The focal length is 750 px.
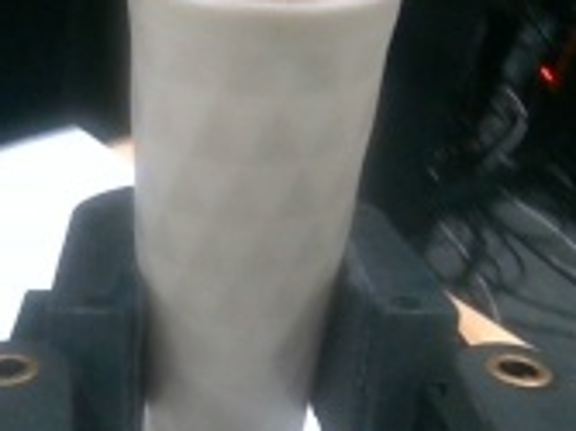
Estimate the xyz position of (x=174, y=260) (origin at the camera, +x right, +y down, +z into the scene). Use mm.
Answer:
(-12, 5, 80)

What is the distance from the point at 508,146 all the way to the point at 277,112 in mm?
1846

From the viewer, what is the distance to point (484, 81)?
175.1 cm

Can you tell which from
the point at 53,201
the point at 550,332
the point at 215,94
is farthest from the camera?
the point at 550,332

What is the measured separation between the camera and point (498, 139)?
71.60 inches

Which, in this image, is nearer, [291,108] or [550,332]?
[291,108]

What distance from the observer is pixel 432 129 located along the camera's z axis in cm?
152.5

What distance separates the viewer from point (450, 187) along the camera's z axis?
5.762 ft

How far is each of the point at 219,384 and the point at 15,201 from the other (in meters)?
0.36

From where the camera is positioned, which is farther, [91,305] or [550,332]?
[550,332]

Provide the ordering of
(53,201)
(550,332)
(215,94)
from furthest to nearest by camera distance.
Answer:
1. (550,332)
2. (53,201)
3. (215,94)

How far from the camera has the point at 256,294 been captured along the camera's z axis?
0.08 meters

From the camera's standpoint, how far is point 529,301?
1670 millimetres

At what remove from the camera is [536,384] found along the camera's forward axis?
0.242ft

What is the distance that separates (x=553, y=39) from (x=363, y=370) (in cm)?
188.1

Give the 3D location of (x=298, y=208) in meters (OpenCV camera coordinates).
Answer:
(0.001, -0.001, 0.076)

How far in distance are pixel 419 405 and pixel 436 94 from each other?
56.68 inches

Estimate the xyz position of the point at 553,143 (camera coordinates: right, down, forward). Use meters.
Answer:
(0.633, -0.175, 1.964)

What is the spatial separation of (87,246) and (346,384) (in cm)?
3.4

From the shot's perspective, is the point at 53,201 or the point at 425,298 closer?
the point at 425,298

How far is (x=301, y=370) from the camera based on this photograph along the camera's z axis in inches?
3.61

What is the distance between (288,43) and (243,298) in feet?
0.09

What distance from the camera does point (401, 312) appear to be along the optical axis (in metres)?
0.08
